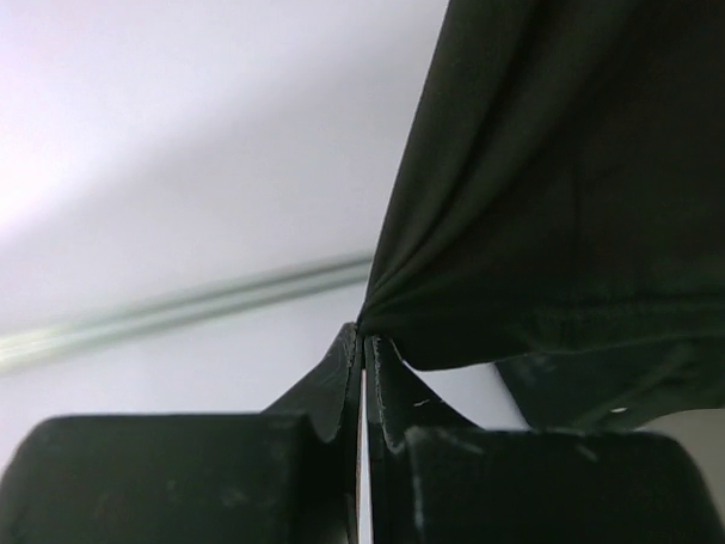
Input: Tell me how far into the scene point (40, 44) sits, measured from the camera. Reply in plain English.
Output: From where the picture was taken, point (40, 44) is about 315 millimetres away.
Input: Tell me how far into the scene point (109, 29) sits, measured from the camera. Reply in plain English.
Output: From where the picture was taken, point (109, 29) is about 322 millimetres away.
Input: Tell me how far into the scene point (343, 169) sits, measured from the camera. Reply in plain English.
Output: From where the picture was taken, point (343, 169) is about 483 millimetres away.
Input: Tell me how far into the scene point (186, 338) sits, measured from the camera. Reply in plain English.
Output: From where the picture was taken, point (186, 338) is about 524 millimetres away.
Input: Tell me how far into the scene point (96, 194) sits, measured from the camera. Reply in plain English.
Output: From where the picture was taken, point (96, 194) is about 411 millimetres away.
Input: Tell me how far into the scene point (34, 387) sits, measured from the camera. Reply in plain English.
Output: From where the picture was taken, point (34, 387) is about 482 millimetres away.
